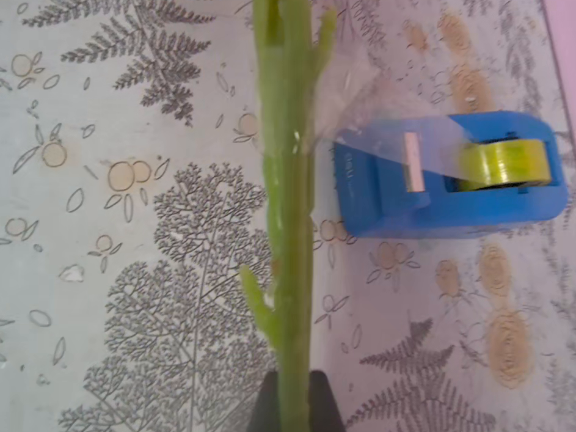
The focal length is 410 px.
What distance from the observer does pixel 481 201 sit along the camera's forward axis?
0.197 metres

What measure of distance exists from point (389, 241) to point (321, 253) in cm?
4.3

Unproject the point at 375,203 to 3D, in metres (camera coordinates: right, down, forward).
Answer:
(0.041, -0.006, 0.189)

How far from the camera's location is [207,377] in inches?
6.74

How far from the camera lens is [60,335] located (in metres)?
0.150

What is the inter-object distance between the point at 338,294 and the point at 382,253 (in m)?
0.034

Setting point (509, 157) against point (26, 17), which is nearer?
point (26, 17)

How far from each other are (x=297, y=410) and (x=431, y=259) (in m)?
0.168

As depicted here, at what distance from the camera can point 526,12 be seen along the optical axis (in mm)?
316

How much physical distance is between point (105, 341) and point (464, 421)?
18.4 centimetres

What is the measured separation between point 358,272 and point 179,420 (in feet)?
0.326

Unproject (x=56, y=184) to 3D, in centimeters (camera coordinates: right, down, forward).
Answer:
(-8.6, -1.2, 15.4)

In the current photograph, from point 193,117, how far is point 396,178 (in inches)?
3.69

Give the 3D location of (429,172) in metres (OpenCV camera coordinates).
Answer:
(0.069, -0.020, 0.197)

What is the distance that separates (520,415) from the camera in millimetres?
247

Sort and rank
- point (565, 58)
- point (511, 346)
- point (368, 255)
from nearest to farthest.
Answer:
point (368, 255)
point (511, 346)
point (565, 58)

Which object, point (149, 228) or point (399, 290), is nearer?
point (149, 228)

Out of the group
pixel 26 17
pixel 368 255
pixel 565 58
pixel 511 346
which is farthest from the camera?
pixel 565 58

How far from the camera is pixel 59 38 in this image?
0.525 ft

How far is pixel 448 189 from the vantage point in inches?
7.92

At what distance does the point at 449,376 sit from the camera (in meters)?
0.227

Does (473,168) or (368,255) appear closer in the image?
(473,168)

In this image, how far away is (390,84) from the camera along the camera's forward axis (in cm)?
23.6
